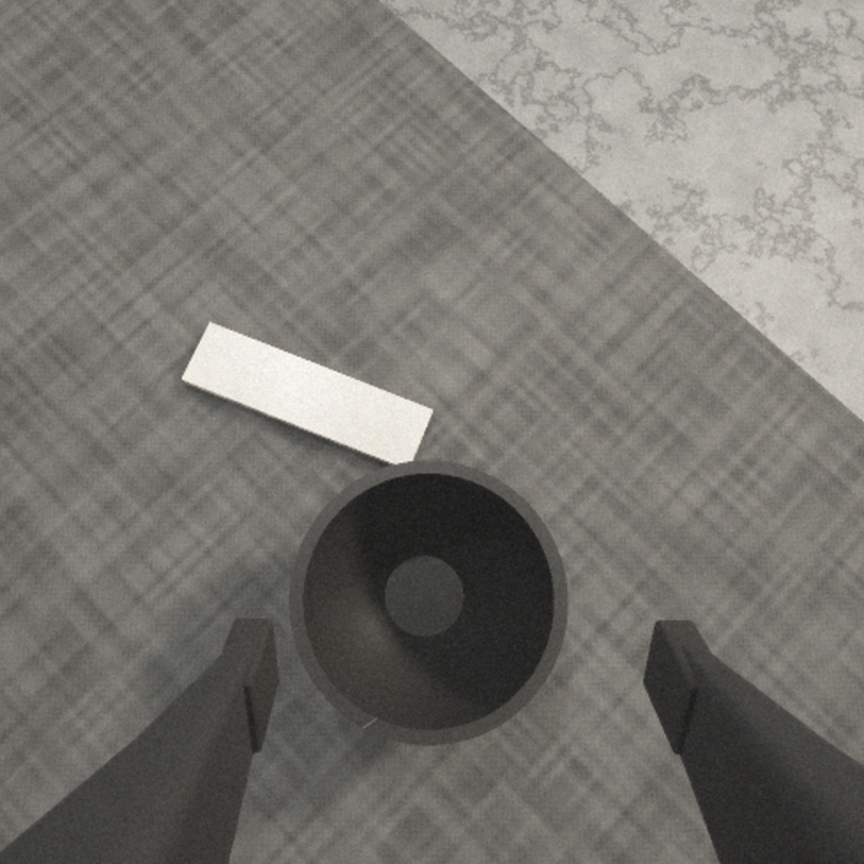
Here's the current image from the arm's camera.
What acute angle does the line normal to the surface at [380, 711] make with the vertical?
80 deg
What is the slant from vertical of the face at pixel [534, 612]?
19 deg
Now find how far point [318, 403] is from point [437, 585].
9.0 cm
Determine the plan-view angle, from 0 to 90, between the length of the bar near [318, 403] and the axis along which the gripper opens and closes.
22 deg
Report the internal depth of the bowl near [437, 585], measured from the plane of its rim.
4.7 cm
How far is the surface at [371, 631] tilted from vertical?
44 deg
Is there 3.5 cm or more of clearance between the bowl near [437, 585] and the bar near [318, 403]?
no
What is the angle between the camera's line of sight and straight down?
14 deg
